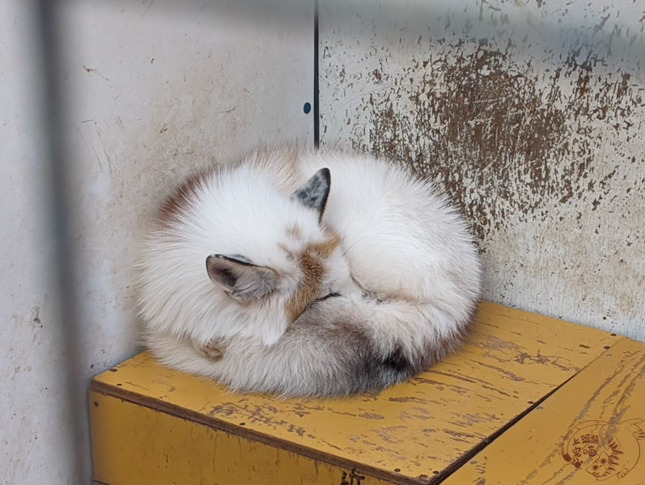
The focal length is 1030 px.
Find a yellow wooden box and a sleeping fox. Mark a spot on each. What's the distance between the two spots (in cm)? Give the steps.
Yellow wooden box: at (388, 428), depth: about 123.3 cm
Sleeping fox: at (306, 274), depth: about 126.1 cm
Gap in the image plane: about 20.8 cm
Depth gap = 126.1 - 123.3 = 2.8 cm
Total distance = sqrt(gap in the image plane^2 + depth gap^2) = sqrt(20.8^2 + 2.8^2) = 21.0 cm
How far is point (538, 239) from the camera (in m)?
1.541
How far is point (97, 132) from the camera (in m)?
1.299
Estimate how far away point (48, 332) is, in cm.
127.6
